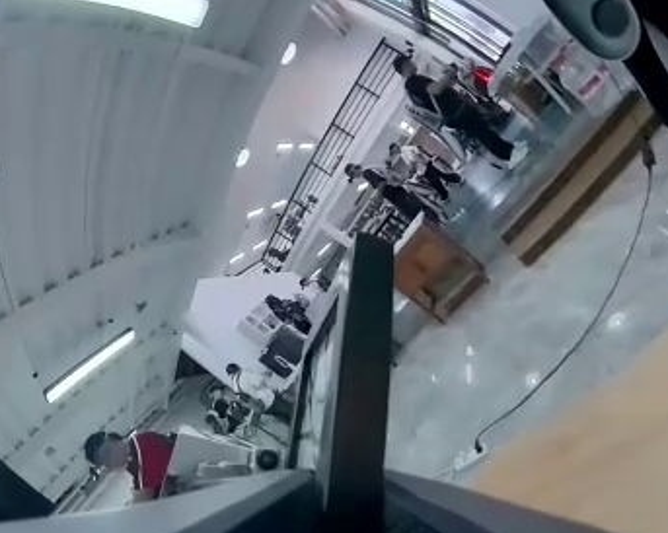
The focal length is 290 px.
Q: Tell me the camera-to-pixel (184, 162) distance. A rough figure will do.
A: ~2.5 meters
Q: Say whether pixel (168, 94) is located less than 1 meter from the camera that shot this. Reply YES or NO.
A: NO
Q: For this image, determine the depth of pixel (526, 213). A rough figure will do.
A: ~1.9 meters
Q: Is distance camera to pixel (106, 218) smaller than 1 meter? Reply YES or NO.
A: NO
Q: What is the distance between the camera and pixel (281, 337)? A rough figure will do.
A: ~3.9 meters
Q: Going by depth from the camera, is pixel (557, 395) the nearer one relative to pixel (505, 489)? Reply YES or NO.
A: NO
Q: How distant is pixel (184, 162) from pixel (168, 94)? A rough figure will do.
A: ~0.7 meters
